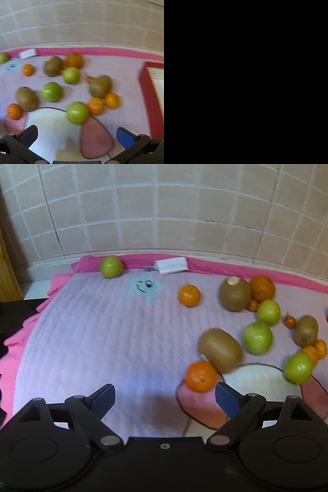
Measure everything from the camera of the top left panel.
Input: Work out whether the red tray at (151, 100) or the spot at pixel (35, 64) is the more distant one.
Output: The spot at pixel (35, 64).
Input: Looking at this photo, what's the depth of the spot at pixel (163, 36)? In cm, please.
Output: 35.2 centimetres.
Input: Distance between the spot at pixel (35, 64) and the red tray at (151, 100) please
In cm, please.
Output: 37.3 centimetres.
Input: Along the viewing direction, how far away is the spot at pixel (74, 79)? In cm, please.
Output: 33.0 centimetres.
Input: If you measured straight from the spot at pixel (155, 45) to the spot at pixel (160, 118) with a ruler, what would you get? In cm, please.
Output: 30.3 centimetres.
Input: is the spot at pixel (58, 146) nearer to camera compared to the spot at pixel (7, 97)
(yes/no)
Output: Yes.
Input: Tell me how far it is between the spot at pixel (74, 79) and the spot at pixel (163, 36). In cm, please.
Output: 35.1 centimetres.
